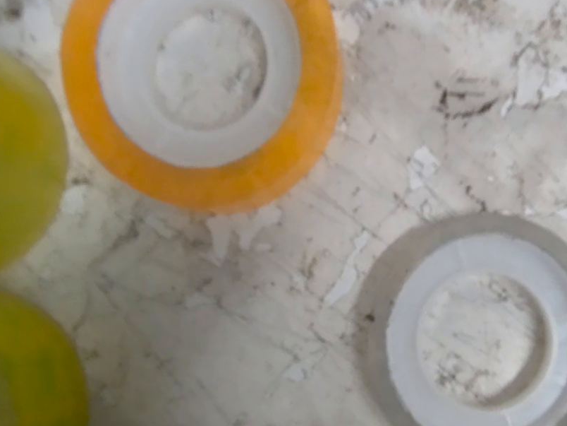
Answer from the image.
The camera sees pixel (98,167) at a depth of 4.5 inches.
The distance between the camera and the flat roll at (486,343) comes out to 3.4 inches.
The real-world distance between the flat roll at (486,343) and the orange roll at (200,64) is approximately 3.1 inches.
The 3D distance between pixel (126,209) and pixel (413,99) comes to 2.5 inches.
